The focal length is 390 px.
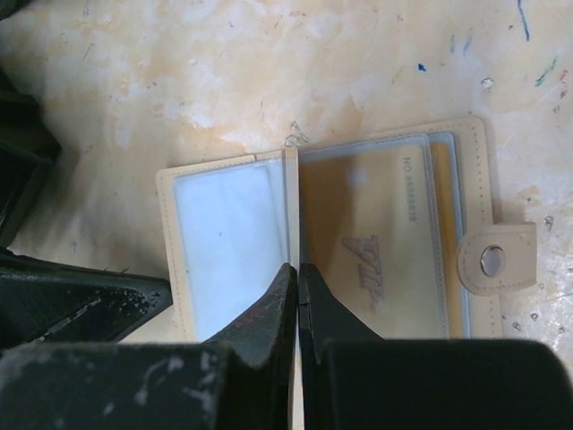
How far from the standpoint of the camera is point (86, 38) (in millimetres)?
234

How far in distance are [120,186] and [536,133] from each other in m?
0.214

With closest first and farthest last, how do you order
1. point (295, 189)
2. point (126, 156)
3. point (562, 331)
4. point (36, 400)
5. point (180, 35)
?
point (36, 400)
point (562, 331)
point (295, 189)
point (180, 35)
point (126, 156)

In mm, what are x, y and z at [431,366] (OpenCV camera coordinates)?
(12, 13, 32)

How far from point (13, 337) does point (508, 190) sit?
22.4cm

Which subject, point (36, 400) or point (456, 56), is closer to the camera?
point (36, 400)

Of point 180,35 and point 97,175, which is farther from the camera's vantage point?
point 97,175

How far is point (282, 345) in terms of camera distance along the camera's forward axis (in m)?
0.074

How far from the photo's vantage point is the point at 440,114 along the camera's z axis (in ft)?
0.493

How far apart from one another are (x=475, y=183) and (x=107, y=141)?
7.97 inches

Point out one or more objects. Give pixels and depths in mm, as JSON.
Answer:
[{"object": "gold VIP card", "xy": [371, 243], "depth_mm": 166}]

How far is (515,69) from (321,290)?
0.109 metres

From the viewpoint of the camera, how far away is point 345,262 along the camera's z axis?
0.171 meters

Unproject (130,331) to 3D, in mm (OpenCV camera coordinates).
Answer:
(-81, 61, 206)

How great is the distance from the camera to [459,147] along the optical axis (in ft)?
0.485

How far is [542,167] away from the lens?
0.447 ft

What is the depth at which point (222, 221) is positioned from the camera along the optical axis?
0.650 ft

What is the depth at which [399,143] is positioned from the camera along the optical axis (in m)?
0.156
